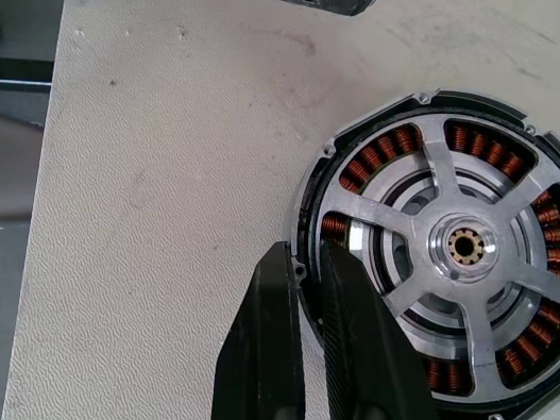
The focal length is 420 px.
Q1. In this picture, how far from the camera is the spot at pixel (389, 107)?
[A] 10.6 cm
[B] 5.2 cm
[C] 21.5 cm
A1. A

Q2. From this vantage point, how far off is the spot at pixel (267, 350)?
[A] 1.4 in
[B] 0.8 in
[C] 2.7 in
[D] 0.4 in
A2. C

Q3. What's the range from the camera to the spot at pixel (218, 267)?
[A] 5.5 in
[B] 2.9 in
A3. A

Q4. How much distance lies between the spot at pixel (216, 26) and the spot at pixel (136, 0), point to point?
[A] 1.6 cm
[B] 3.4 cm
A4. B

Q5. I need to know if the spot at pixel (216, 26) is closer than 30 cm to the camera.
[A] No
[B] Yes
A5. B

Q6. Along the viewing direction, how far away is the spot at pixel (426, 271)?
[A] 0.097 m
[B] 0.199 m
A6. A

